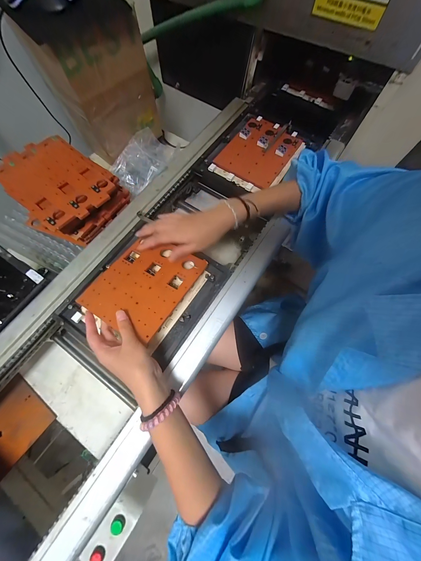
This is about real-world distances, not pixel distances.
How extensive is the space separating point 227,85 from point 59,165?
0.594m

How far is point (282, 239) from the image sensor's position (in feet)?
1.499

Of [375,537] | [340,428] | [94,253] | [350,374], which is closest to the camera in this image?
[375,537]

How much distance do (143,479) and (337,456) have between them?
0.313m

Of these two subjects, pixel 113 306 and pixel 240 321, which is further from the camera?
pixel 240 321

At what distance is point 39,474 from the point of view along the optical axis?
0.466 metres

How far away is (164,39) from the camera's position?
0.620 meters

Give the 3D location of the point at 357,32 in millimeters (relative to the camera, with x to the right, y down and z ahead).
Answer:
(293, -492, 415)

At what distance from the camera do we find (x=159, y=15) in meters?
0.616

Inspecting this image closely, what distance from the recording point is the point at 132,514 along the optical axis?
0.977 feet

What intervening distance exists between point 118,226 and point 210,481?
1.539ft

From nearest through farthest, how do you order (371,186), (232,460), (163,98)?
(371,186) < (232,460) < (163,98)

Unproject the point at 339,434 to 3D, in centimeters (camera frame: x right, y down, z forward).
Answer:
(15.0, 17.8, 24.3)

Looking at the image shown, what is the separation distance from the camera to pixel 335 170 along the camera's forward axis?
1.117 ft

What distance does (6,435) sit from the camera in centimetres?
42.0

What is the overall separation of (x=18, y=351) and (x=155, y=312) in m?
0.273

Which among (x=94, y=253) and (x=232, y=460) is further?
(x=232, y=460)

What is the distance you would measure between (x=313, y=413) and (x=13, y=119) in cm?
88.4

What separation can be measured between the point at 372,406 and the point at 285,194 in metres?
0.333

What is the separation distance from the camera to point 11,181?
0.419 metres

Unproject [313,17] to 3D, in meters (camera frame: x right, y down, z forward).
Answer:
(0.213, -0.543, 0.431)

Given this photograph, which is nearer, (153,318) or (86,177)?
(153,318)

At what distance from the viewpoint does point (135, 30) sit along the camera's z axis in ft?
1.361
